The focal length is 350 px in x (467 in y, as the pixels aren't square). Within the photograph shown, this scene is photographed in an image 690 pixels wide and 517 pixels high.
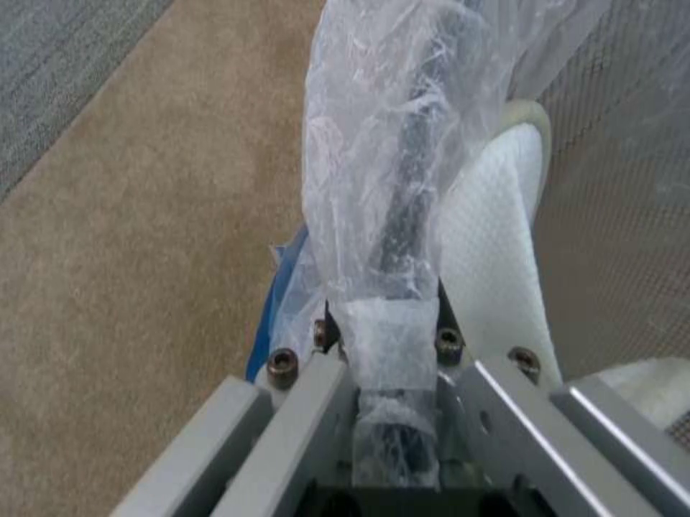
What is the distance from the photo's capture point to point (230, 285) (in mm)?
390

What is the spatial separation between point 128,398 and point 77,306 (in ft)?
0.330

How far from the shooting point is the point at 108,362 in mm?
343

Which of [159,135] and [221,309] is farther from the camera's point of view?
[159,135]

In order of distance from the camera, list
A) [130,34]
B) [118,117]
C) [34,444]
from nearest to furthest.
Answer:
[34,444]
[118,117]
[130,34]

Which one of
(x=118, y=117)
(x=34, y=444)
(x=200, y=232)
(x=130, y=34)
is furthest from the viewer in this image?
(x=130, y=34)

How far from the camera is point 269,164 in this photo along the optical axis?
1.522ft

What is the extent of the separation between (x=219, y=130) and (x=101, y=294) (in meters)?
0.213

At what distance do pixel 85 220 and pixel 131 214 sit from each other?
0.163 ft

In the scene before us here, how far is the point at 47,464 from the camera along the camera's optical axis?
0.997ft

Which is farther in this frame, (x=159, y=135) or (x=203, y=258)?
(x=159, y=135)

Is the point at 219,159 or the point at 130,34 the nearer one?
the point at 219,159

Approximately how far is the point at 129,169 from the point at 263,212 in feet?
0.578

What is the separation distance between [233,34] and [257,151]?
0.641ft

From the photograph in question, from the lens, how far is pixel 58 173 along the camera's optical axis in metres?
0.423

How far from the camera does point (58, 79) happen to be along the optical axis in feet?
1.599

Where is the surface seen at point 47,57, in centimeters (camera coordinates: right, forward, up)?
(-43.7, 50.1, 22.2)

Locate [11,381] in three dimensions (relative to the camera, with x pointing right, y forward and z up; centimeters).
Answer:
(-32.0, 32.7, -8.5)

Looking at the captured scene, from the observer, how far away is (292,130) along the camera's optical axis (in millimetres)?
491

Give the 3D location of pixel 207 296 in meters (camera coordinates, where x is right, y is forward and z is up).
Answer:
(-0.154, 0.382, -0.029)

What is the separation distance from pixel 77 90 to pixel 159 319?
1.020 feet

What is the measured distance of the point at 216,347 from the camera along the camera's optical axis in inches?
14.24

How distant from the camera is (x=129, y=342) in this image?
0.353 metres
